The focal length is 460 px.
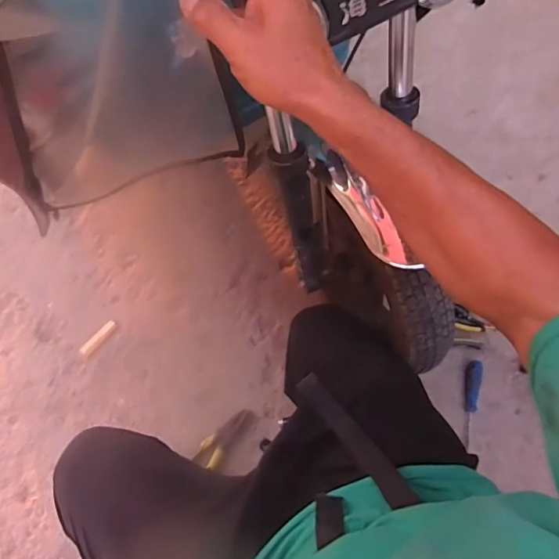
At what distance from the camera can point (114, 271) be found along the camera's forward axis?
106.6 centimetres

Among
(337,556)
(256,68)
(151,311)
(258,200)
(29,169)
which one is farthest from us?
(258,200)

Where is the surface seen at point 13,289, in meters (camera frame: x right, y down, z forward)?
(-0.601, 0.022, 1.033)

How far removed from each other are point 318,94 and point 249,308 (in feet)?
2.355

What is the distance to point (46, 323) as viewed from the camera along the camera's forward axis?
0.999m

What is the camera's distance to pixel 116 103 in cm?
63.0

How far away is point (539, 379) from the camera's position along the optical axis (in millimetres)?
324

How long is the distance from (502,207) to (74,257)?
97.3 centimetres

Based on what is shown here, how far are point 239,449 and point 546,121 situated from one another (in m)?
0.976

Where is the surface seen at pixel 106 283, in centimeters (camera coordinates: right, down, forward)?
(-39.9, 1.0, 105.2)

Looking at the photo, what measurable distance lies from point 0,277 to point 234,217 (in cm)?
55.6

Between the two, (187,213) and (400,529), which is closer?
(400,529)

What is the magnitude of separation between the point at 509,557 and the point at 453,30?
121.6 cm

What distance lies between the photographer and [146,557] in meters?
0.574

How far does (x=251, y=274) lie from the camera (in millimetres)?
1037

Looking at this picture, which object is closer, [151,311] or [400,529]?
[400,529]

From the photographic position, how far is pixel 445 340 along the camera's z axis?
25.55 inches

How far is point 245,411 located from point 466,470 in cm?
45.6

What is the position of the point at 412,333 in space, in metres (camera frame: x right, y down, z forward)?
(0.190, 0.078, 0.653)

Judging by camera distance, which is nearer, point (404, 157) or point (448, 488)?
point (404, 157)

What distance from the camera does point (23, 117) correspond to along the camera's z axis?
0.566 m

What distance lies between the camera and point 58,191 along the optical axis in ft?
2.192

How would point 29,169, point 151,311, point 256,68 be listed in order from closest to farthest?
point 256,68 → point 29,169 → point 151,311
